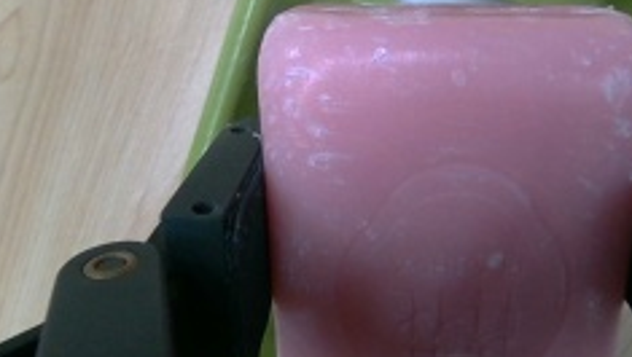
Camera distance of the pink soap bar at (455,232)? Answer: About 7.1 cm from the camera.
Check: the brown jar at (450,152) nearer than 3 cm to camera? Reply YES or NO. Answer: This image doesn't seem to have a brown jar in it.
